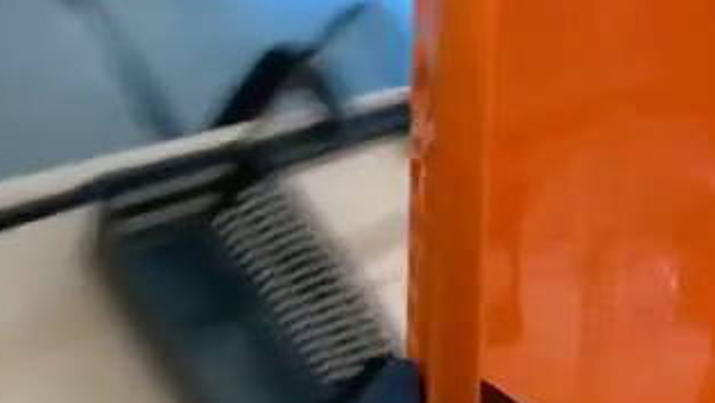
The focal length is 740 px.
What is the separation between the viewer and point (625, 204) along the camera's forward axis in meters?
0.17

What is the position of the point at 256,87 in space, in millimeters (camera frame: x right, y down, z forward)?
(-84, -94, 621)

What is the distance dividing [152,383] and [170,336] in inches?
1.05

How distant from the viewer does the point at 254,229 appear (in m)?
0.44

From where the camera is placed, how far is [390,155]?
2.115 ft

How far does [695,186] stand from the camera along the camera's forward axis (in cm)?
17.5

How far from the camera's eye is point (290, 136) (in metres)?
0.57

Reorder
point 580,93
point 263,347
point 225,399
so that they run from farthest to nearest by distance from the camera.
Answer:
point 263,347, point 225,399, point 580,93

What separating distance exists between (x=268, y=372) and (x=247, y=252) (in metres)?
0.08

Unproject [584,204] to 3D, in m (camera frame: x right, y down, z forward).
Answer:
(0.052, 0.001, 0.168)

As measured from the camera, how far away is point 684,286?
17.6cm

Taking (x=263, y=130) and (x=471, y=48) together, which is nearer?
(x=471, y=48)

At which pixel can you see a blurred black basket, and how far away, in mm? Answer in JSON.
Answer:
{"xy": [234, 313], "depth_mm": 404}

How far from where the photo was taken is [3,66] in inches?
62.80

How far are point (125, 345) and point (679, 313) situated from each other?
263 millimetres

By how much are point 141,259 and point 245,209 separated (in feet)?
0.26

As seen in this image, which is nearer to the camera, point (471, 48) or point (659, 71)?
point (471, 48)

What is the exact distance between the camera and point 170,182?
431 millimetres
